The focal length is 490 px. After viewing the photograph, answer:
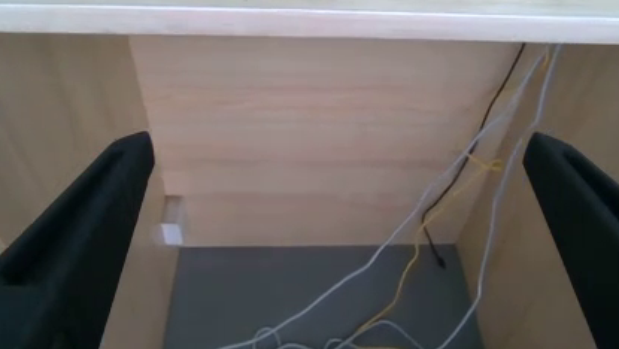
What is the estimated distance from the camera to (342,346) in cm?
110.6

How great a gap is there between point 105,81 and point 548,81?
0.732 m

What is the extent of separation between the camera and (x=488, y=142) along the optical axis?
102.6cm

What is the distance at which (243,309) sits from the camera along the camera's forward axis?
114.3cm

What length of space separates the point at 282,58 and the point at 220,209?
0.443m

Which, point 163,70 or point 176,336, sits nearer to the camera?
point 163,70

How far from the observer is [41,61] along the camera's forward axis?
53.3 cm

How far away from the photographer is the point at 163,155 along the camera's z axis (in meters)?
1.013

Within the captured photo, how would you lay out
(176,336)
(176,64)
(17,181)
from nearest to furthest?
(17,181) → (176,64) → (176,336)

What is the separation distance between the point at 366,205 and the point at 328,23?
878 millimetres

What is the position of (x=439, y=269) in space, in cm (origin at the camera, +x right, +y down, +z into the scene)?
(32.1, 24.0, 123.7)

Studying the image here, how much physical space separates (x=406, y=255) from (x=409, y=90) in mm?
497

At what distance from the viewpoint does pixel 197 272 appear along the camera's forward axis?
1.190 m

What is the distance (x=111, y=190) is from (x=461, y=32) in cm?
27.3

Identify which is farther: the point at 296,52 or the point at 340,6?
the point at 296,52

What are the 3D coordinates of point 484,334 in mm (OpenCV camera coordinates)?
(398, 370, 1135)

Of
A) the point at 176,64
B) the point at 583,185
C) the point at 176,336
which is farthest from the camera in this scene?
the point at 176,336

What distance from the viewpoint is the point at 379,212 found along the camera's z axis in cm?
118.4

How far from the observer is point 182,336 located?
3.609ft

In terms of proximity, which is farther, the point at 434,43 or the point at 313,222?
the point at 313,222

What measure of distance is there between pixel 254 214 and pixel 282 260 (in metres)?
0.145

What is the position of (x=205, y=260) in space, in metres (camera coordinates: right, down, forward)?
(-0.261, 0.213, 1.207)

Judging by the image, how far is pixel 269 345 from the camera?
109.9cm
